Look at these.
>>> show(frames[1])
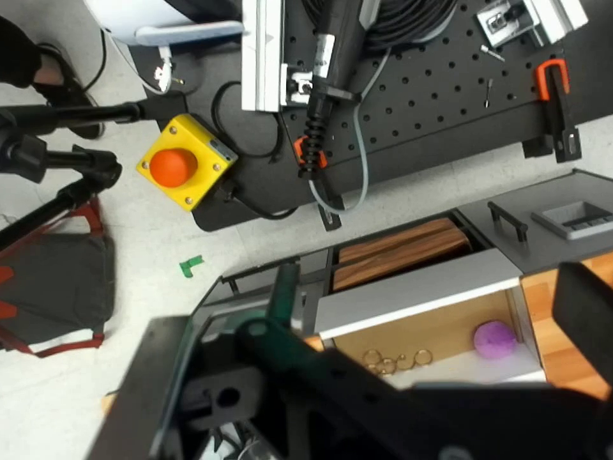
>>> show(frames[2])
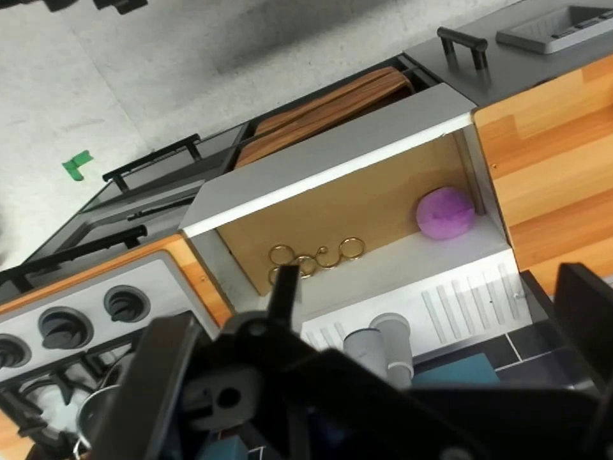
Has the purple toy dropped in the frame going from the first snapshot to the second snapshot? No.
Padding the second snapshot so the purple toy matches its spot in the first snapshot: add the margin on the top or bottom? Top.
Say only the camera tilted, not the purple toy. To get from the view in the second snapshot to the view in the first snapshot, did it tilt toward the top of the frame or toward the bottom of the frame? Toward the top of the frame.
